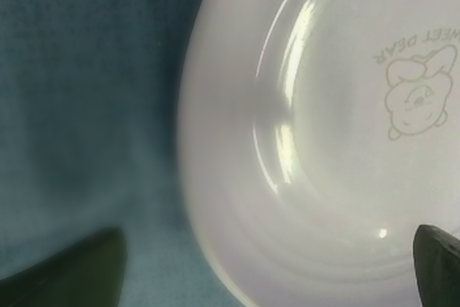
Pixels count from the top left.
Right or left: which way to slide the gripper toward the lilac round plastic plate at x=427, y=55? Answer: Right.
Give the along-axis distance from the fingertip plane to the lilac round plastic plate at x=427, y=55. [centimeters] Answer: 7.0 centimetres.
